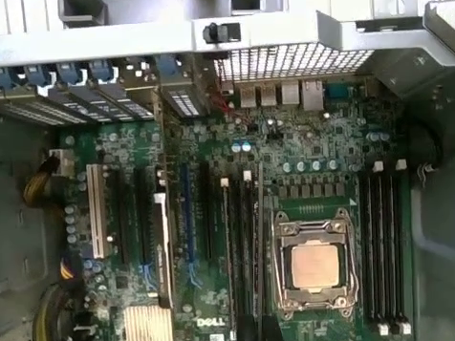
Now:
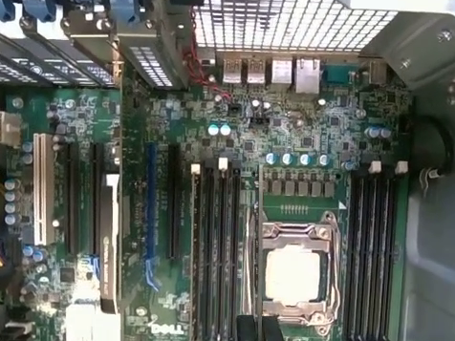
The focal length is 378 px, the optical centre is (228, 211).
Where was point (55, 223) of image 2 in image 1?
[109, 238]
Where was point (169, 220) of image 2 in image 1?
[205, 227]
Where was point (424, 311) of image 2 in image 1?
[433, 287]
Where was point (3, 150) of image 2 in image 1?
[61, 181]
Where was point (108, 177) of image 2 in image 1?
[155, 195]
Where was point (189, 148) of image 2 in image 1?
[217, 164]
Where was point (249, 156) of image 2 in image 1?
[268, 166]
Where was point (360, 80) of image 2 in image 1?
[358, 93]
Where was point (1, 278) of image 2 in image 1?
[76, 287]
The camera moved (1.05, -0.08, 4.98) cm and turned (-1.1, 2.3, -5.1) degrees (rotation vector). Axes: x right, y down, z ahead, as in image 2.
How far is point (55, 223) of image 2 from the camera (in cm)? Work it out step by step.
Same point in image 1: (109, 238)
Lens distortion: small
Corrected for the turn = (109, 238) rotated by (1.1, -2.3, 5.1) degrees = (91, 220)
Parallax in x = 91 - 55 = 36 px
Pixels from centre = 91 - 228 = -137 px
Depth = (focal length * move right - pixels from centre * move ahead) / parallax = (378 * 1.05 - (-137) * 4.98) / 36 = (396.9 - (-682.26)) / 36 = 1079.16 / 36 = 30.0 cm
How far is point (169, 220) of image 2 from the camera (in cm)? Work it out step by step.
Same point in image 1: (205, 227)
Lens distortion: small
Corrected for the turn = (205, 227) rotated by (1.1, -2.3, 5.1) degrees = (189, 217)
Parallax in x = 189 - 169 = 20 px
Pixels from centre = 189 - 228 = -39 px
Depth = (focal length * move right - pixels from centre * move ahead) / parallax = (378 * 1.05 - (-39) * 4.98) / 20 = (396.9 - (-194.22)) / 20 = 591.12 / 20 = 29.6 cm
